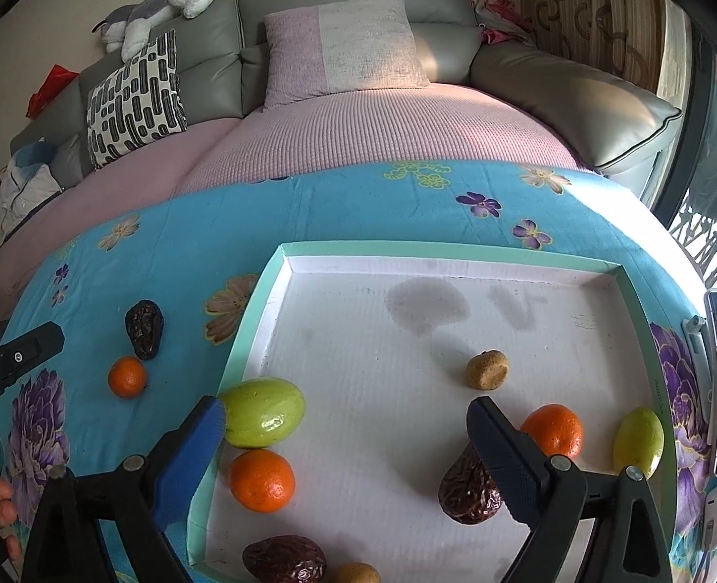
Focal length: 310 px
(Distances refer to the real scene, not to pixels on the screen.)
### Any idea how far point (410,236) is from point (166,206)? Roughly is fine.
14 in or so.

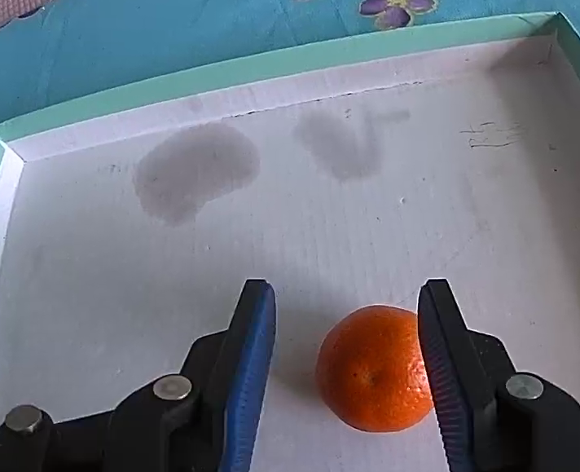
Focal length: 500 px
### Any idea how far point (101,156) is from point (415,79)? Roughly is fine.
6 in or so.

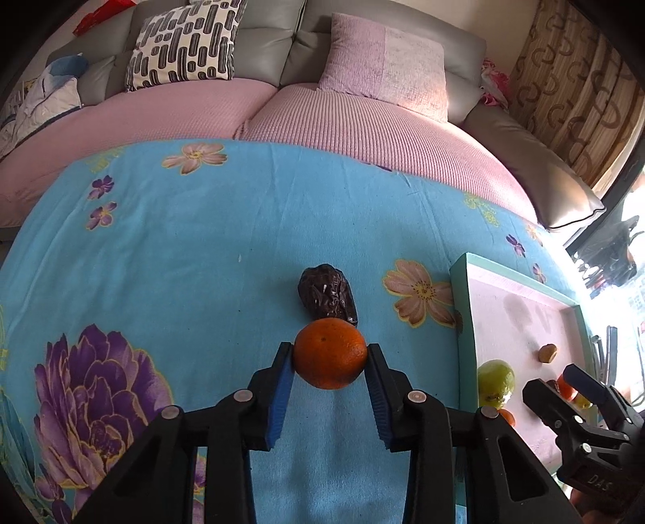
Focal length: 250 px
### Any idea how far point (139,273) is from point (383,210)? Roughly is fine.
10 in or so.

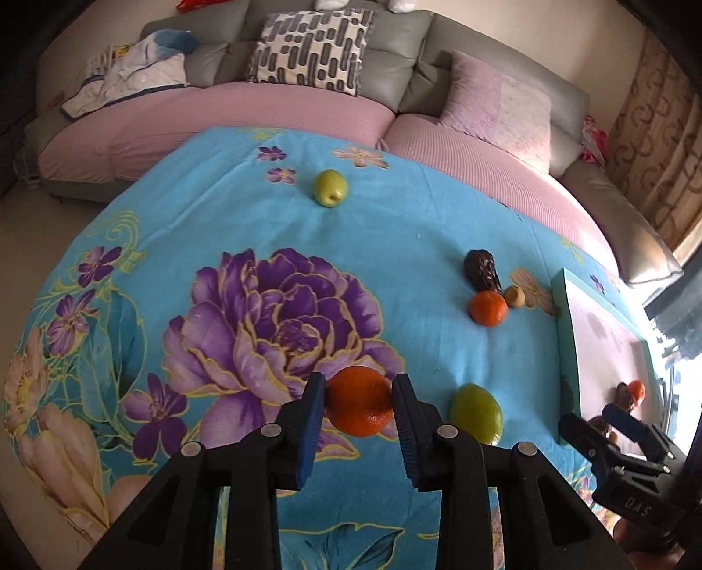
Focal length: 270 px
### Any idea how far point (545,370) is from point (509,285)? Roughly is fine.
4 in or so.

